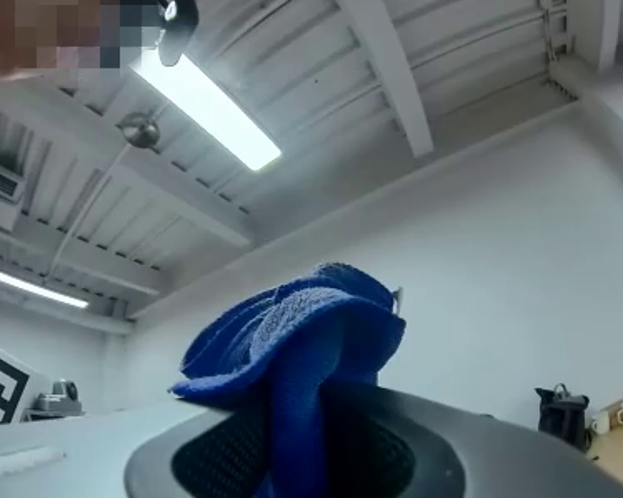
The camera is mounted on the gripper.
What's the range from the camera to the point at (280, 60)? I'd say 1.29 m.
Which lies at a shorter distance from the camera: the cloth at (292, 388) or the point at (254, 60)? It's the cloth at (292, 388).
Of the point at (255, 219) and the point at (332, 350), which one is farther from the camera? Farther: the point at (255, 219)
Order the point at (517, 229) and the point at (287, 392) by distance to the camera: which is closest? The point at (287, 392) is closer to the camera.
